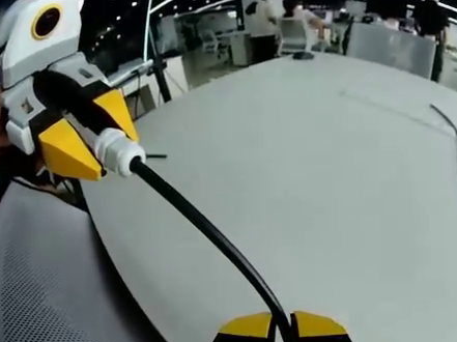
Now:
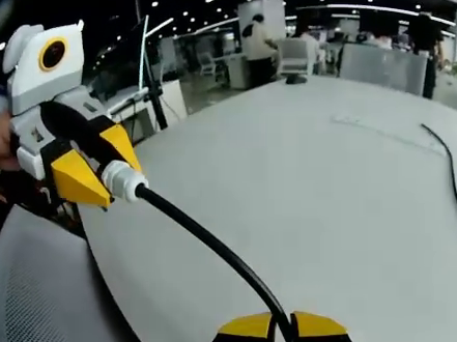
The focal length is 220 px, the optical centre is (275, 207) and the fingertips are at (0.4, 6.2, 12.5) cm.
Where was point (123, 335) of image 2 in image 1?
[130, 309]
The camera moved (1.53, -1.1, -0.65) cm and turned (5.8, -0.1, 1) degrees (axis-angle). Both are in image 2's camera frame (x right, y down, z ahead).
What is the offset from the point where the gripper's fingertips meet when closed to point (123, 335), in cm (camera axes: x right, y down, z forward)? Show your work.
Match in image 1: (130, 309)
Lens distortion: too large to triangulate
Depth by eye: about 17.7 cm
Right of the camera: about -17.6 cm
Down from the camera: about 14.9 cm
Offset = (right, down, depth) - fingertips = (-17.6, 14.9, 17.7) - (0.4, 6.2, 12.5) = (-18.0, 8.7, 5.2) cm
Would closing now pinch that exact spot? no
